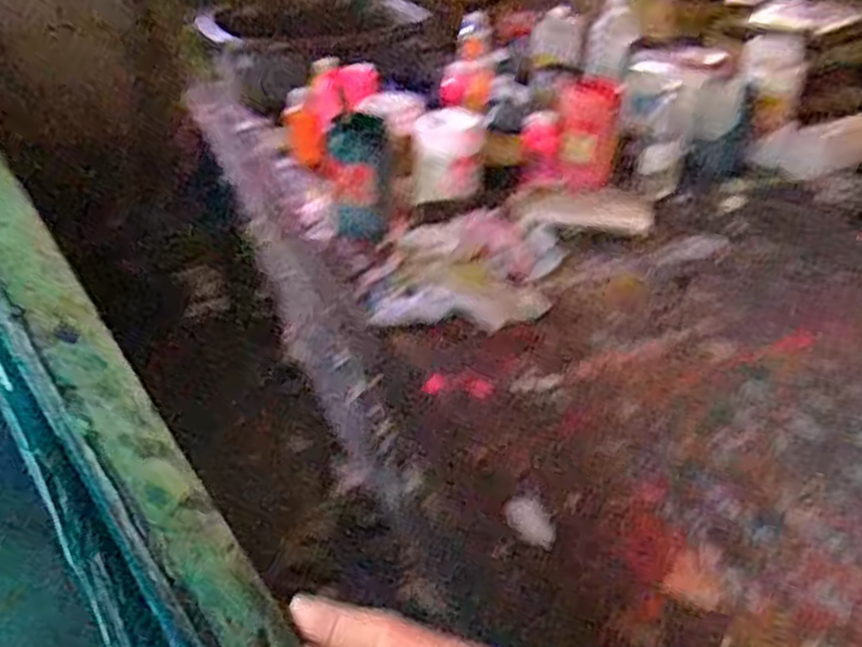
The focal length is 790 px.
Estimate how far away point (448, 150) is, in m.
1.118
